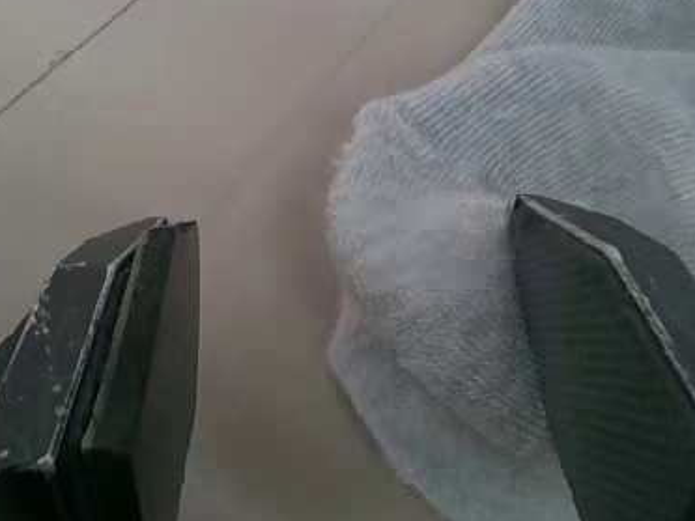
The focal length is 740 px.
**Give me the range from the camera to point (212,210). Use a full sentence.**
The estimated depth of point (212,210) from the camera is 11.9 cm.

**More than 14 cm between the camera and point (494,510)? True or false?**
false

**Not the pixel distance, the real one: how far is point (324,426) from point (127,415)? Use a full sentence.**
distance from point (324,426) to point (127,415) is roughly 4.7 cm

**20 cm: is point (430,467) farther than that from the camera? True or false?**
false

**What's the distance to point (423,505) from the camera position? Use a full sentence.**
In camera coordinates, point (423,505) has a depth of 10.4 cm.

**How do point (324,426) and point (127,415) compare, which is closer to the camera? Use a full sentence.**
Of point (324,426) and point (127,415), the lower depth value goes to point (127,415).

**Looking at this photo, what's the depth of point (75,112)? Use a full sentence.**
From where the picture was taken, point (75,112) is about 12.4 cm away.

